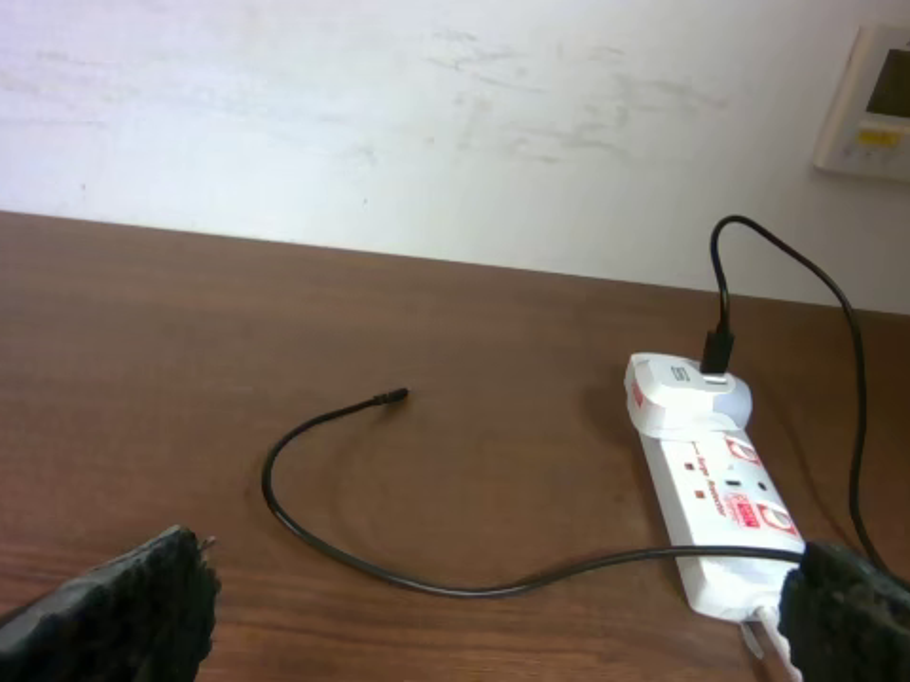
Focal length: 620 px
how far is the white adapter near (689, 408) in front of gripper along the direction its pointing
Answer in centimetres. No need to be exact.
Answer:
24 centimetres
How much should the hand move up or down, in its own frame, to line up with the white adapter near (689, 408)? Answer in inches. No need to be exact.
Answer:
down 4 inches
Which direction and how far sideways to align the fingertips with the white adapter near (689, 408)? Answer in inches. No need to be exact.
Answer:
right 4 inches
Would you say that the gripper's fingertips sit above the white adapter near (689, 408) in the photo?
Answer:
no
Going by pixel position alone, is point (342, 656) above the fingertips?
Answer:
no
